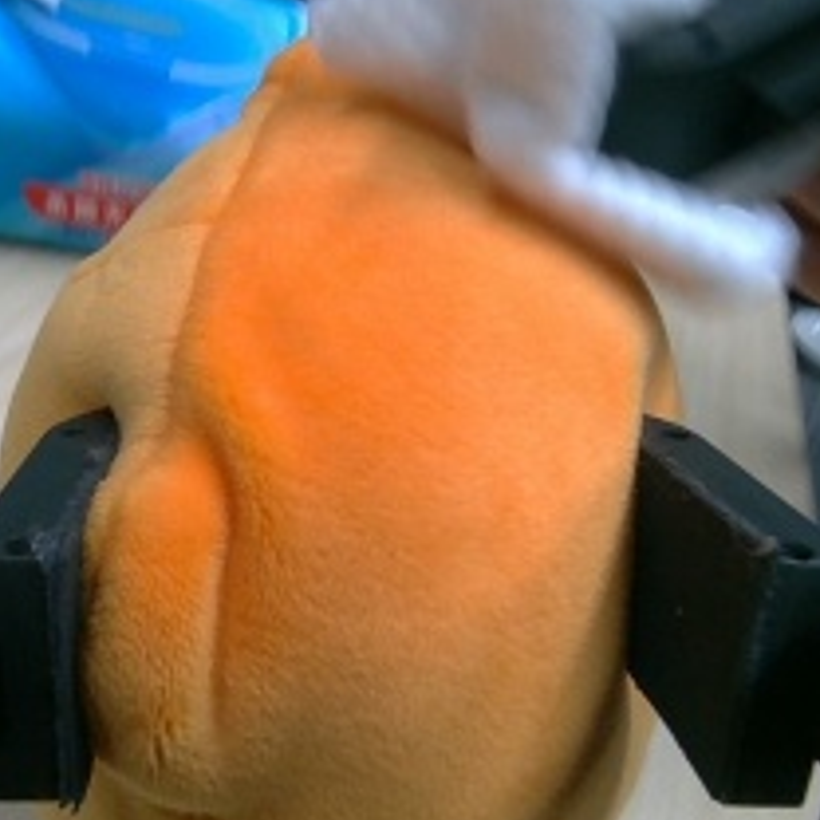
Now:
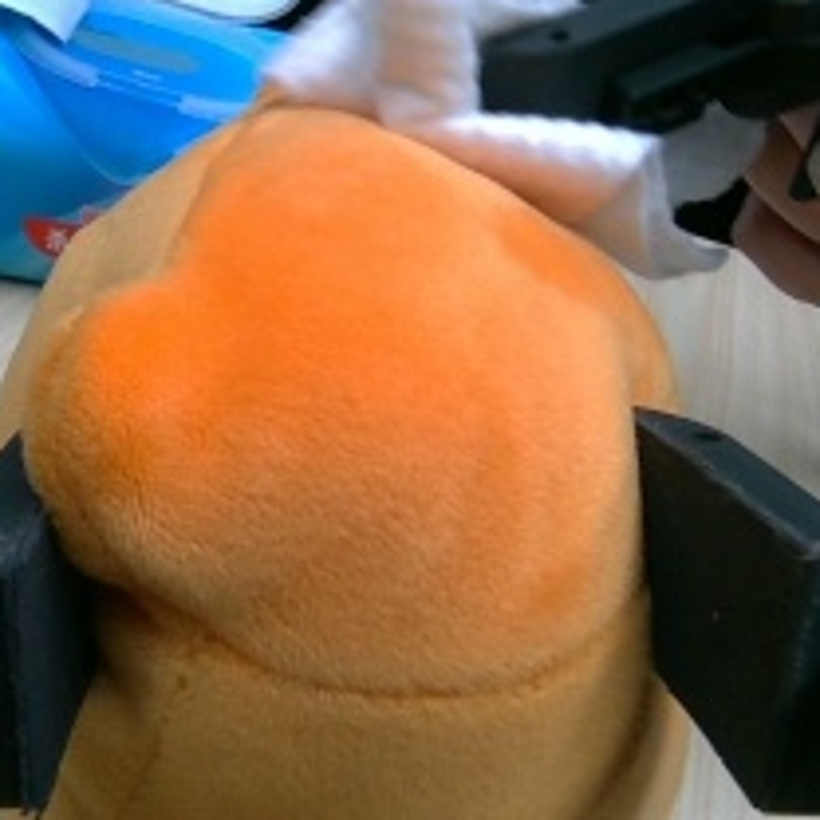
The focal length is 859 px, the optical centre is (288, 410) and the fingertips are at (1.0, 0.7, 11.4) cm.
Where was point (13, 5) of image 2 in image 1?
out of view
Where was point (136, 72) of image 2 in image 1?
[126, 36]
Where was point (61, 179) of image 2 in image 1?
[57, 145]
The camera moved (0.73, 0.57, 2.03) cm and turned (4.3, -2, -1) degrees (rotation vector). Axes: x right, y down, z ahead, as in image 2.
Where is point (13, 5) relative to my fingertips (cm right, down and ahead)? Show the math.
In image 1: out of view, so can't triangulate
Depth ≈ 27.7 cm
Right of the camera = (x − centre x) × depth ÷ focal length = (13 − 288) × 27.7 ÷ 859 = -8.9 cm
Down from the camera = (y − centre y) × depth ÷ focal length = (5 − 410) × 27.7 ÷ 859 = -13.1 cm
Offset = (right, down, depth) − fingertips = (-8.9, -13.1, 27.7) − (1.0, 0.7, 11.4) = (-9.9, -13.8, 16.3) cm
Would closing now pinch that exact spot? no
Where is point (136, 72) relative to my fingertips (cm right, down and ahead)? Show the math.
In image 1: (126, 36)
Lens distortion: small
Without the rotation = (126, 36) rotated by (-4.3, 2, 1) degrees = (167, 110)
Disparity in y = 110 − 72 = 38 px
Pixels from centre = 110 − 410 = -300 px
Depth = (focal length × move down − pixels from centre × move ahead) ÷ disparity = (859 × 0.57 − (-300) × 2.03) ÷ 38 = (489.63 − (-609)) ÷ 38 = 1098.63 ÷ 38 = 28.9 cm
Right of the camera = (x − centre x) × depth ÷ focal length = (136 − 288) × 28.9 ÷ 859 = -5.1 cm
Down from the camera = (y − centre y) × depth ÷ focal length = (72 − 410) × 28.9 ÷ 859 = -11.4 cm
Offset = (right, down, depth) − fingertips = (-5.1, -11.4, 28.9) − (1.0, 0.7, 11.4) = (-6.1, -12.1, 17.5) cm
Would closing now pinch that exact spot? no
